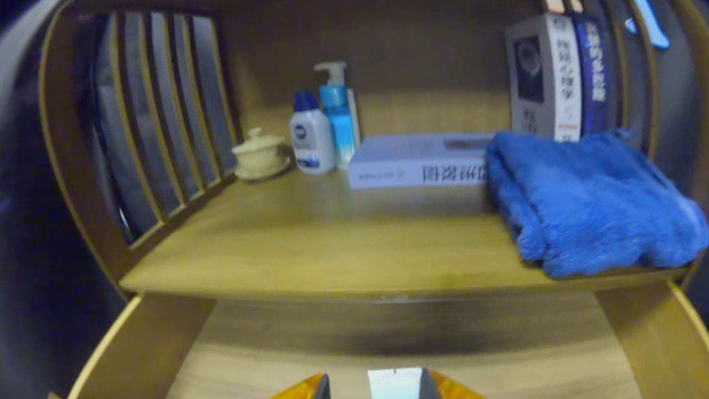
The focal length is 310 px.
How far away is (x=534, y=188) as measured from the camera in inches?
7.51

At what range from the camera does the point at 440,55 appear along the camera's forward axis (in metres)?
0.435

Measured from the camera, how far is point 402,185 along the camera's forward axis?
1.179ft

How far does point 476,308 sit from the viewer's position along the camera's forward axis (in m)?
0.287

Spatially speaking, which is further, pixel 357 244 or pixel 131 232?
pixel 131 232

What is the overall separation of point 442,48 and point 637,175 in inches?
14.13

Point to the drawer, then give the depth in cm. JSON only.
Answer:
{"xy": [159, 362], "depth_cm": 24.0}

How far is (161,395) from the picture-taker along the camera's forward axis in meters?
0.223

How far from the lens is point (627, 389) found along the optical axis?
14.5 centimetres

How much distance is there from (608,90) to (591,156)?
0.384 feet

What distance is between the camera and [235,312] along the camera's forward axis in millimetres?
347

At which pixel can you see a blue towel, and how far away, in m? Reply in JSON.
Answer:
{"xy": [590, 199], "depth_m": 0.163}

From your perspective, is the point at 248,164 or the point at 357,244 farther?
the point at 248,164

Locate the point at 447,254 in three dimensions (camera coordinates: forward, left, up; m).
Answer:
(0.220, -0.069, -0.045)

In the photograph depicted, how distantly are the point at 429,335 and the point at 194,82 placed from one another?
49.2 cm

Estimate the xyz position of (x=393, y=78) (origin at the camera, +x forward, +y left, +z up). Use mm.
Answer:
(464, -56, 224)

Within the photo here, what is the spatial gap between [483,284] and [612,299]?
0.193 m

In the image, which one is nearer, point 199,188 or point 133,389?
point 133,389

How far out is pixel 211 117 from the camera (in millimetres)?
456
